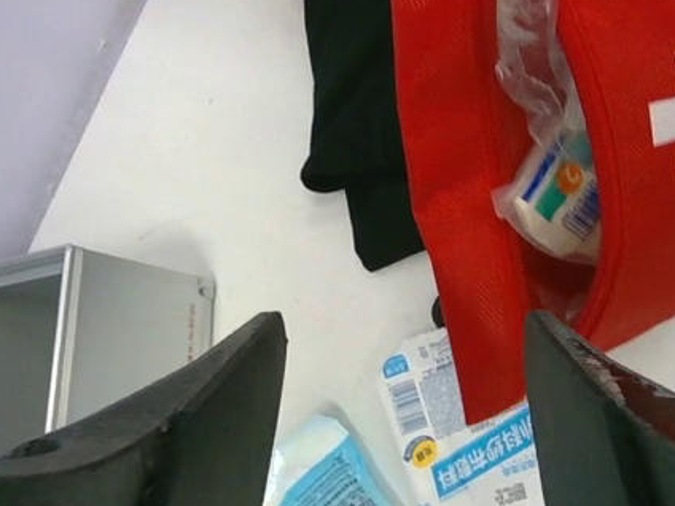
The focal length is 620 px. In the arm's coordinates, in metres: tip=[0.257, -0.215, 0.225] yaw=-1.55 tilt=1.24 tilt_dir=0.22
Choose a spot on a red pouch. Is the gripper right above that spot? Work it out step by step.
Red pouch: pixel (650, 42)
Where the gripper would land: (481, 348)
Error right in the image: about 0.062 m
Error up in the image: about 0.077 m
Image right, in the arm's axes = (cos(yaw), sin(yaw)) = (cos(-1.55), sin(-1.55)) = (0.021, -1.000)
Image up, in the arm's axes = (-sin(yaw), cos(yaw)) = (1.000, 0.021)
Move = error right * image right + error up * image up = 0.062 * (0.021, -1.000) + 0.077 * (1.000, 0.021) = (0.078, -0.060) m
Goal = tip + move = (0.257, -0.215) + (0.078, -0.060) = (0.335, -0.275) m
Distance to move = sqrt(0.078^2 + (-0.060)^2) = 0.098 m
Lined up (within 0.02 m)? 0.098 >= 0.02, so no
